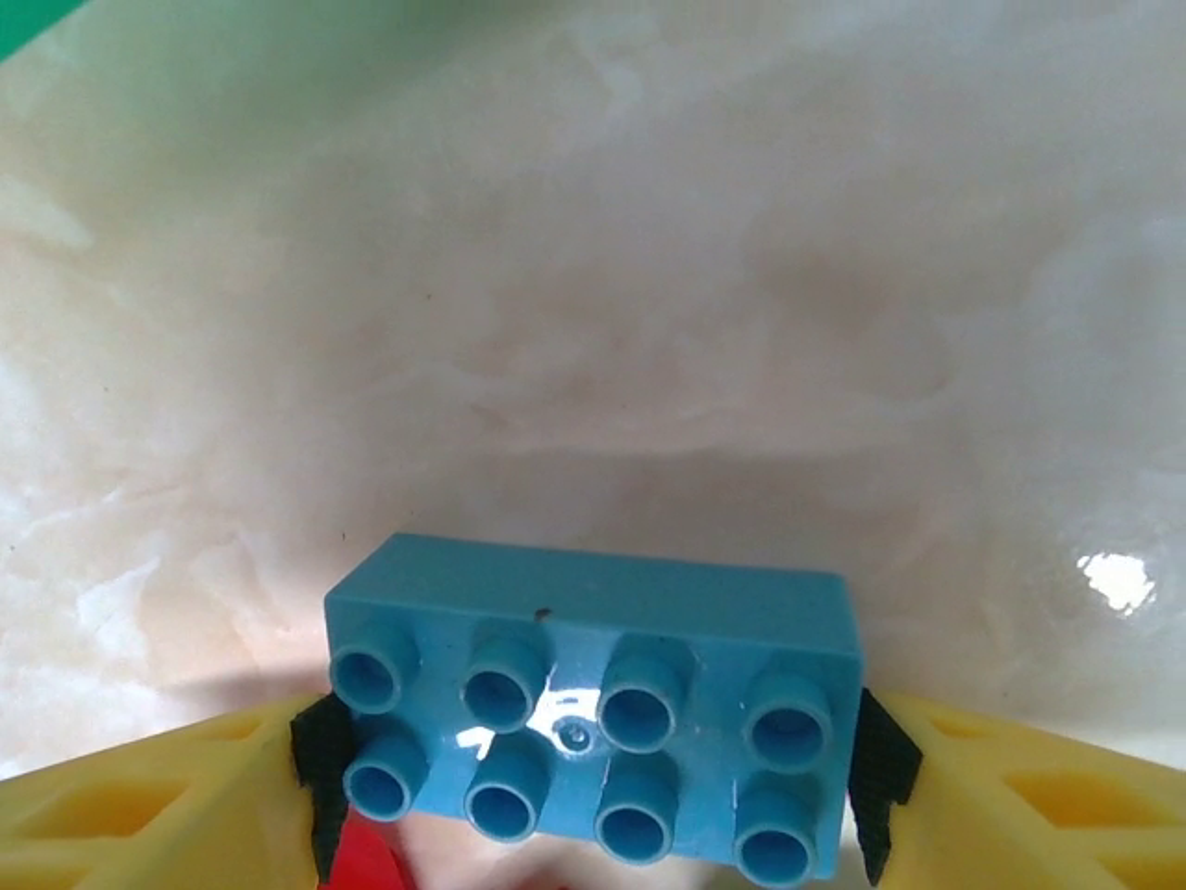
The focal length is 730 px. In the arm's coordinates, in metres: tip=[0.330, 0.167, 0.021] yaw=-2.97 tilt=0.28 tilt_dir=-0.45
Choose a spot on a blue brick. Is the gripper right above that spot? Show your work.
Blue brick: at (653, 709)
Spot straight below the gripper: (598, 728)
Offset right in the picture ≈ 0.008 m
Offset up in the picture ≈ 0.010 m
Picture right, in the arm's axes = (cos(yaw), sin(yaw)) = (cos(-2.97), sin(-2.97)) = (-0.985, -0.171)
Picture up, in the arm's axes = (-sin(yaw), cos(yaw)) = (0.171, -0.985)
Move = offset right * picture right + offset up * picture up = 0.008 * (-0.985, -0.171) + 0.010 * (0.171, -0.985) = (-0.006, -0.011) m
New position = tip + move = (0.330, 0.167) + (-0.006, -0.011) = (0.324, 0.156) m
Distance to move = sqrt((-0.006)^2 + (-0.011)^2) = 0.013 m
Lined up (within 0.02 m)? 0.013 < 0.02, so yes
